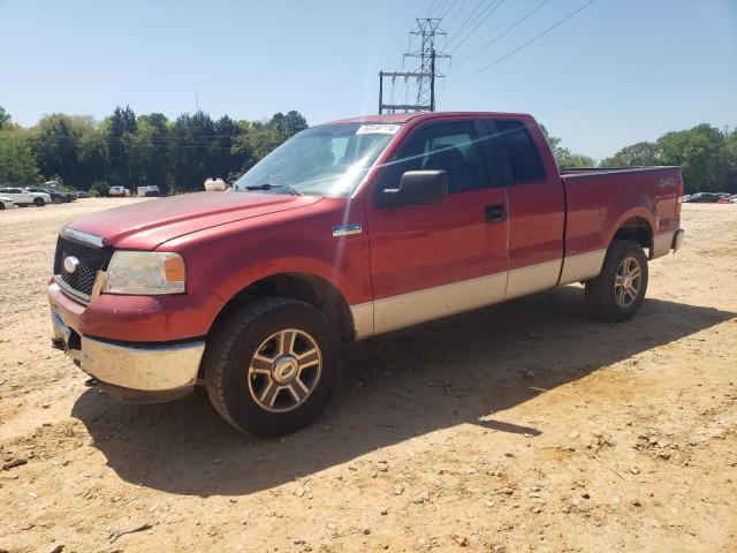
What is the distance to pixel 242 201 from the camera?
366 cm

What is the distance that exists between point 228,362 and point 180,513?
2.55 ft

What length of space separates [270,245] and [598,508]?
2147 millimetres

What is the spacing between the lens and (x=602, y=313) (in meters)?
5.41

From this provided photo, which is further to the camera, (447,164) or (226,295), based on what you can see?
(447,164)

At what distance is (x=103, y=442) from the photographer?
11.0 ft

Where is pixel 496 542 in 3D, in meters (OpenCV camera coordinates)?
(0.55, 1.14, 2.37)

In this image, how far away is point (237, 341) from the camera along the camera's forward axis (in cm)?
304

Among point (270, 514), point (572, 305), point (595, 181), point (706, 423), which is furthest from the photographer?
point (572, 305)

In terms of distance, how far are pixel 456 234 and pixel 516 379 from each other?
1197 mm

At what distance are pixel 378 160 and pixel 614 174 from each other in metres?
2.65

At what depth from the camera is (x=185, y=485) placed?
289cm

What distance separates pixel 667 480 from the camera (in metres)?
2.78

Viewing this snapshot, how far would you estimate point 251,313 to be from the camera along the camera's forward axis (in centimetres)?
313

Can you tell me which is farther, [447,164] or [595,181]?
[595,181]

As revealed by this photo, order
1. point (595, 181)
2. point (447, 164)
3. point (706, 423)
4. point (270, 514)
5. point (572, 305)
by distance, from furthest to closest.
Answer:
point (572, 305) → point (595, 181) → point (447, 164) → point (706, 423) → point (270, 514)

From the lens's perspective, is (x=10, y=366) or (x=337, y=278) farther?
(x=10, y=366)

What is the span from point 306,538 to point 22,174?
266ft

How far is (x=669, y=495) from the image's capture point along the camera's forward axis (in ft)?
8.72

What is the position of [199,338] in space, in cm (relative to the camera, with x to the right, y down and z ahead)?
(-91, 33, 299)

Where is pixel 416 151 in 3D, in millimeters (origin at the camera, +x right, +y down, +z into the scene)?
(342, -893, 3957)

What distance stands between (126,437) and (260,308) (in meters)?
1.21

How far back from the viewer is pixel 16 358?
4.72 meters
